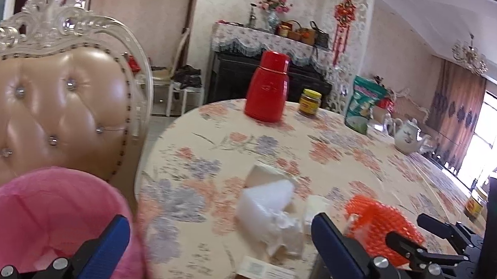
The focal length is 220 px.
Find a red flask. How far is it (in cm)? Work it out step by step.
Pixel: (267, 95)
Endpoints: (250, 82), (287, 91)
Span in the image = sqrt((287 - 250)^2 + (91 - 82)^2) = 38 px
Actual span: about 12.5 cm
Distance from the camera = focal length * actual span / span in the image = 220 * 12.5 / 38 = 72.4 cm
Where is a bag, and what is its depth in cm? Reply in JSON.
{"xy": [366, 92], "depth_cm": 82.0}
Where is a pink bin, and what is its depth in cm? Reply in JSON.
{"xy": [38, 219], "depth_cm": 26.7}
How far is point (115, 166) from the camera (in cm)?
54.2
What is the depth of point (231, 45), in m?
2.254
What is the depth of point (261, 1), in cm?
227.3
